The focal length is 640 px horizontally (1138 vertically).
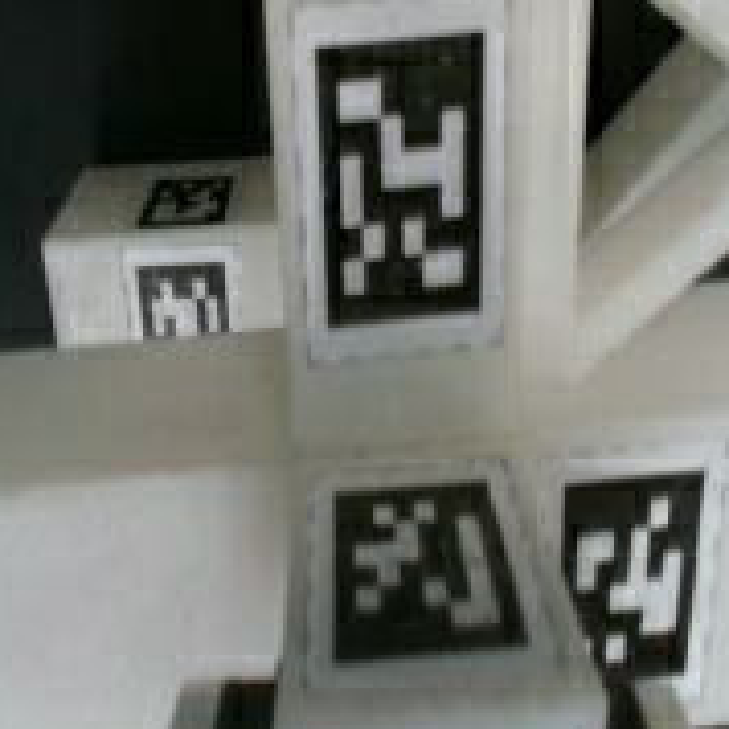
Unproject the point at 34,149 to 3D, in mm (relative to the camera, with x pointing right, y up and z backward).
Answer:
(-86, 32, -173)

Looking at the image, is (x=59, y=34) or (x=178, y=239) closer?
(x=178, y=239)

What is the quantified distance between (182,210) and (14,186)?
0.06 meters

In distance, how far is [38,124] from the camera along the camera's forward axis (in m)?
0.17

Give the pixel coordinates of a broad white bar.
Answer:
(120, 489)

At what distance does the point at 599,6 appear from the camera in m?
0.17

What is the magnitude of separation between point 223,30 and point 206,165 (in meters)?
0.02

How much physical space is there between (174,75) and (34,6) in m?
0.04

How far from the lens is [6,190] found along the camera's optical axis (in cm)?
17.4

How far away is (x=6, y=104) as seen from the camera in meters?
0.17

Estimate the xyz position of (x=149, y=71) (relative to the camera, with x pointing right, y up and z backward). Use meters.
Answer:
(-0.055, 0.043, -0.170)

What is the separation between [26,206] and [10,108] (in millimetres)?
15

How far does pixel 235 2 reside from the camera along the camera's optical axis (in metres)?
0.17

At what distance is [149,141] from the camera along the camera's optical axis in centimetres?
17.3

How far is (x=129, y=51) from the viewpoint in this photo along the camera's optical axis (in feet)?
0.55

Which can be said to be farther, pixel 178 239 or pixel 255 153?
pixel 255 153

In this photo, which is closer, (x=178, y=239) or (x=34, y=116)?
(x=178, y=239)

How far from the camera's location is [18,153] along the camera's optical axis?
17.3 cm
